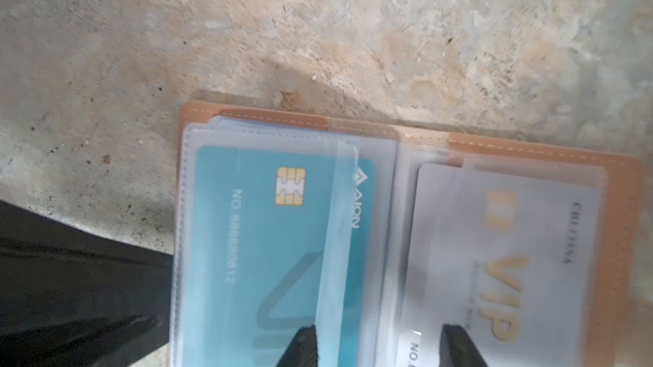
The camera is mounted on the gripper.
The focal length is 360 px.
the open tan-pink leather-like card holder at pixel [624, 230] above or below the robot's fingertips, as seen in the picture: above
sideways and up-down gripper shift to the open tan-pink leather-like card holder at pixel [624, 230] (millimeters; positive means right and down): (+78, -11)
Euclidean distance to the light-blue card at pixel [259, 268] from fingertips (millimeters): 48
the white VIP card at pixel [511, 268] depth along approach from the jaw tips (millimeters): 28
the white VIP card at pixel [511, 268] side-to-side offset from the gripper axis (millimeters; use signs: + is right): +43
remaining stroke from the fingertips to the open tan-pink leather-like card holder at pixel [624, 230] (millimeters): 29
